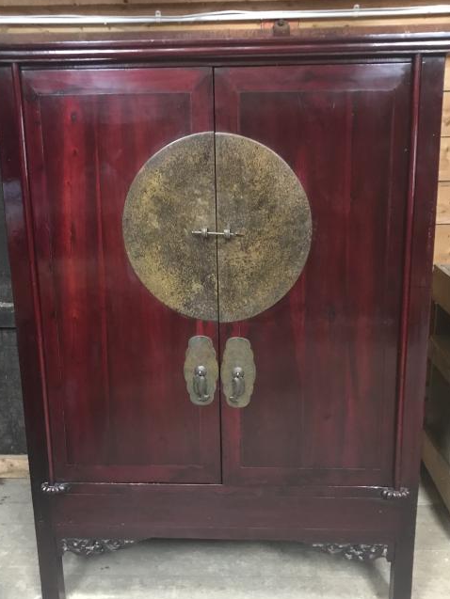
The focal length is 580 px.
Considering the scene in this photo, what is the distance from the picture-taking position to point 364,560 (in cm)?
180

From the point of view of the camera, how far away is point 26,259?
5.04ft

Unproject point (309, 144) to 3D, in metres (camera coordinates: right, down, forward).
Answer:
(0.21, -0.38, 1.45)

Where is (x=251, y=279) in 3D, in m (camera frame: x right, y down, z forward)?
(0.07, -0.05, 1.51)

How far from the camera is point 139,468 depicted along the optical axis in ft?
5.41

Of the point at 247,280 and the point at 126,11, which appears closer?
the point at 247,280

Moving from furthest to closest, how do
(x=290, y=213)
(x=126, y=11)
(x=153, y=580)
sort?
(x=126, y=11) > (x=153, y=580) > (x=290, y=213)

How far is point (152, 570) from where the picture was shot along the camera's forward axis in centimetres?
189

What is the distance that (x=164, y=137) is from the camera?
147cm

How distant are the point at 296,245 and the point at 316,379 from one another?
37 cm

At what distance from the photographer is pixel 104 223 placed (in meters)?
1.52

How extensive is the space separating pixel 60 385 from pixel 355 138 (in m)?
1.02

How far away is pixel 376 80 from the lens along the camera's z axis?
1.42 m

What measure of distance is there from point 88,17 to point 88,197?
1033 millimetres

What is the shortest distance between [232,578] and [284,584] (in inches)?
6.7

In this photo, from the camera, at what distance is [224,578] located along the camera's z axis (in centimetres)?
184

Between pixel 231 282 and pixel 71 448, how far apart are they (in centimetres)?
67

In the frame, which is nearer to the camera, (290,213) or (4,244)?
(290,213)

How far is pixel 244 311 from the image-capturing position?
1.53m

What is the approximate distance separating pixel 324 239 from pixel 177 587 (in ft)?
3.89

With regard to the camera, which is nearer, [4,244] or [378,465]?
[378,465]

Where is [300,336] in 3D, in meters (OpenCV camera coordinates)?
(0.20, 0.10, 1.55)

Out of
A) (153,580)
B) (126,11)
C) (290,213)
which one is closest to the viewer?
(290,213)
